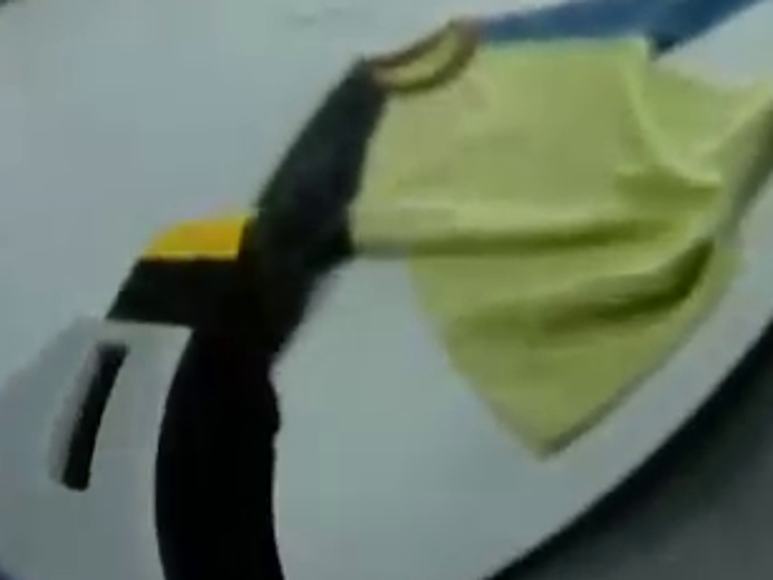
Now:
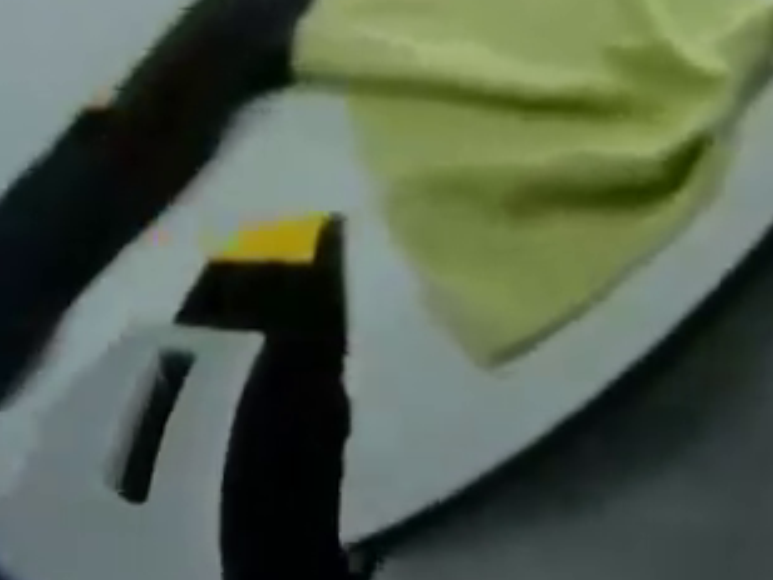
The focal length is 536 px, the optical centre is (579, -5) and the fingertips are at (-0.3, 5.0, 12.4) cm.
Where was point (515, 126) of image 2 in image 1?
[543, 262]
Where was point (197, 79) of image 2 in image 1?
[273, 264]
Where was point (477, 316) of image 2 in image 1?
[530, 418]
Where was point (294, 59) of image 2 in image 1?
[353, 234]
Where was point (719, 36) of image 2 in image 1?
[716, 144]
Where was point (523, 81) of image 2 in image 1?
[545, 223]
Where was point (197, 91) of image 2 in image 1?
[276, 273]
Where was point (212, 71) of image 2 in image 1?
[285, 255]
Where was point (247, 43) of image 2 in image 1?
[311, 227]
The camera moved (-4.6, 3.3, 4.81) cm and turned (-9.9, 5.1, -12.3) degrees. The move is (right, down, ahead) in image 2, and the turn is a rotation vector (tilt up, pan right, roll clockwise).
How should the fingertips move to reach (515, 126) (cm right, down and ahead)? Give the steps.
In image 1: (543, 262)
Lens distortion: too large to triangulate
Estimated depth ≈ 27.8 cm
Right of the camera ≈ -3.4 cm
Down from the camera ≈ 7.0 cm
Offset = (right, down, depth) - fingertips = (-3.4, 7.0, 27.8) - (-0.3, 5.0, 12.4) = (-3.1, 2.0, 15.4) cm
If I closed now, would that point be between the fingertips? no
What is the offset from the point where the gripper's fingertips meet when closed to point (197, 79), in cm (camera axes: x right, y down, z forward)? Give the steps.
In image 1: (273, 264)
Lens distortion: too large to triangulate
Estimated depth ≈ 24.1 cm
Right of the camera ≈ -21.4 cm
Down from the camera ≈ 4.7 cm
Offset = (right, down, depth) - fingertips = (-21.4, 4.7, 24.1) - (-0.3, 5.0, 12.4) = (-21.1, -0.3, 11.7) cm
If I closed now, would that point be between the fingertips? no
